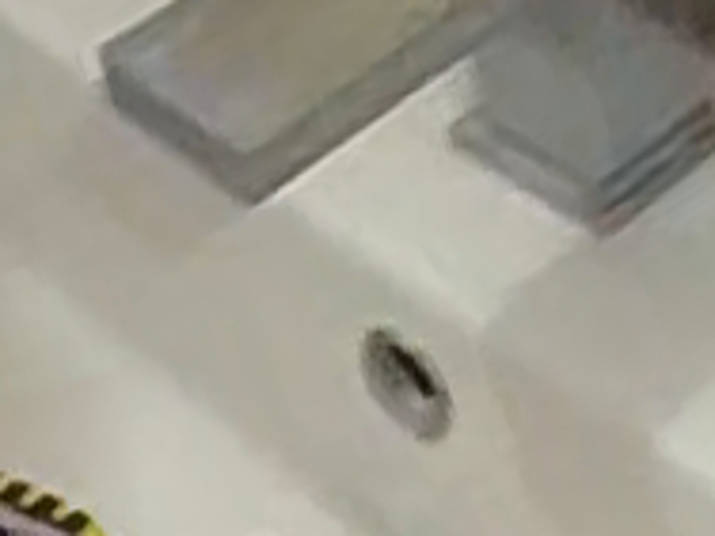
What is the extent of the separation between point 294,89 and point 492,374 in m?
0.123

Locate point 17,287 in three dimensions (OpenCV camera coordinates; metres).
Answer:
(-0.095, 0.005, 0.624)

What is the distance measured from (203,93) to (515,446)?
0.511 ft

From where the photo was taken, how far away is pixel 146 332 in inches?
22.96

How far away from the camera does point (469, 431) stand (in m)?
0.548

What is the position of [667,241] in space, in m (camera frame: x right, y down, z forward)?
(0.074, -0.006, 0.526)

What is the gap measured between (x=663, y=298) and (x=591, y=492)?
0.163ft

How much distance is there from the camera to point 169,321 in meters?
0.576

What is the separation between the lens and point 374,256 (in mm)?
538

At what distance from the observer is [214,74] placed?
1.395 feet

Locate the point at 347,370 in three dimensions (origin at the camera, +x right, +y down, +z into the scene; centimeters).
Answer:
(-0.2, 2.6, 56.0)

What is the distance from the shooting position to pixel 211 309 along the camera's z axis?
1.867ft

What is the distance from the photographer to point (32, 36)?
2.225 ft

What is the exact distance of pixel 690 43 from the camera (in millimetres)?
541

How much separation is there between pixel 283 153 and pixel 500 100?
0.113 m

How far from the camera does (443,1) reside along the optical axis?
1.434ft

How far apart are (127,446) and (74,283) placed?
0.047m

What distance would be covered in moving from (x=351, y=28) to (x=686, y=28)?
0.134m
